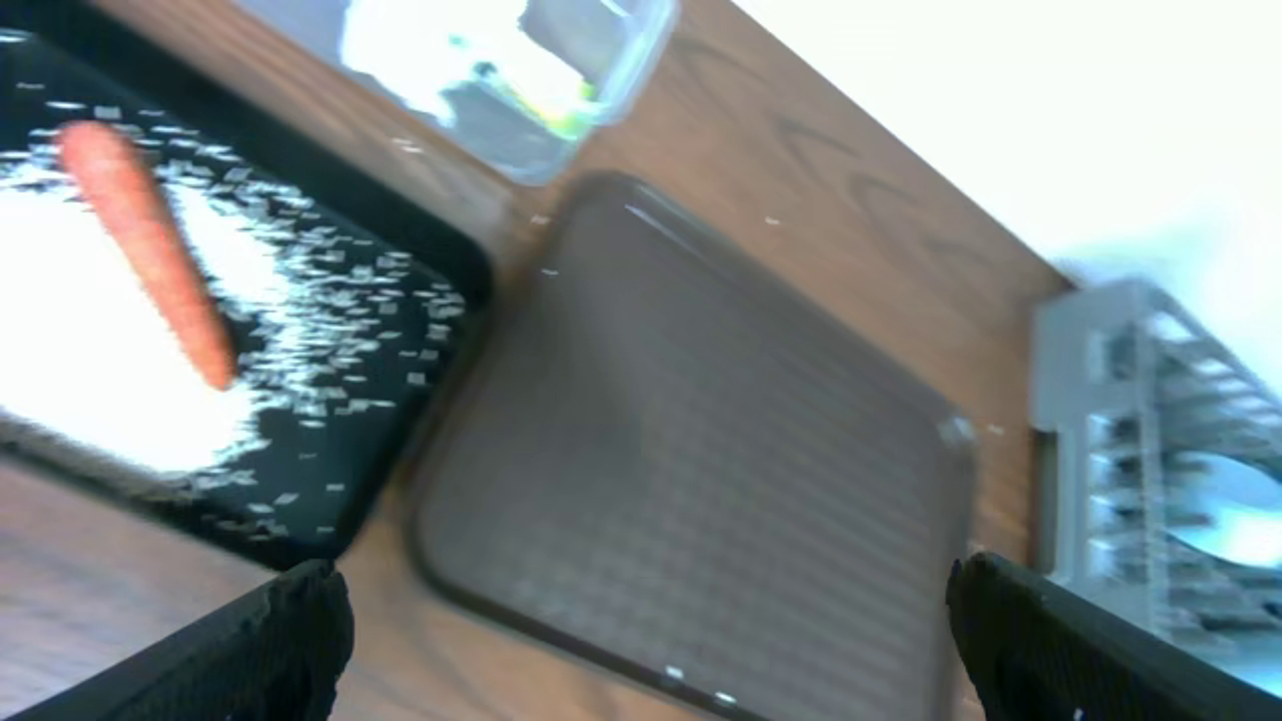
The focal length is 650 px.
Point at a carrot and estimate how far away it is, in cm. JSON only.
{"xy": [105, 163], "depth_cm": 28.5}
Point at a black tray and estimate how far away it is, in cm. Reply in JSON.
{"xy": [83, 69], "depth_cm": 31.6}
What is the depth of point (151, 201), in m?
0.295
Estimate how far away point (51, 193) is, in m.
0.293
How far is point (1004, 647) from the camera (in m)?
0.084
